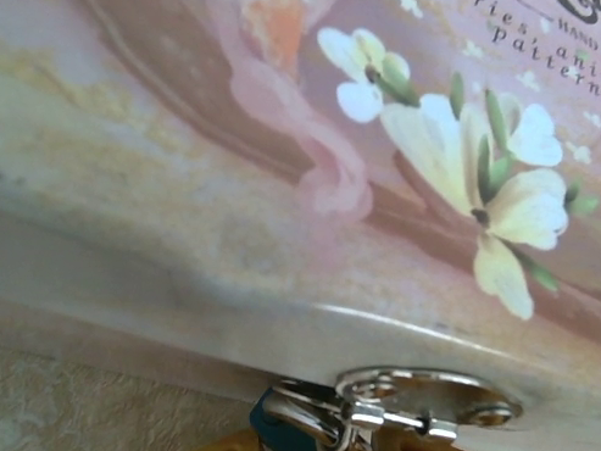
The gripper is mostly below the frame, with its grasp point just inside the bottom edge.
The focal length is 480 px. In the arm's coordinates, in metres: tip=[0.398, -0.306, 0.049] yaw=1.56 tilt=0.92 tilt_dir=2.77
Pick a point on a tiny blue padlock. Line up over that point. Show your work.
Tiny blue padlock: at (307, 447)
Spot straight below the gripper: (316, 449)
Error right in the image: about -0.005 m
Error up in the image: about 0.000 m
Image right, in the arm's axes = (cos(yaw), sin(yaw)) = (cos(1.56), sin(1.56)) = (0.011, 1.000)
Image up, in the arm's axes = (-sin(yaw), cos(yaw)) = (-1.000, 0.011)
Move = error right * image right + error up * image up = -0.005 * (0.011, 1.000) + 0.000 * (-1.000, 0.011) = (0.000, -0.005) m
New position = tip + move = (0.398, -0.306) + (0.000, -0.005) = (0.398, -0.311) m
Length of the move = sqrt(0.000^2 + (-0.005)^2) = 0.005 m
Lined up to begin with (within 0.02 m)? 0.005 < 0.02, so yes
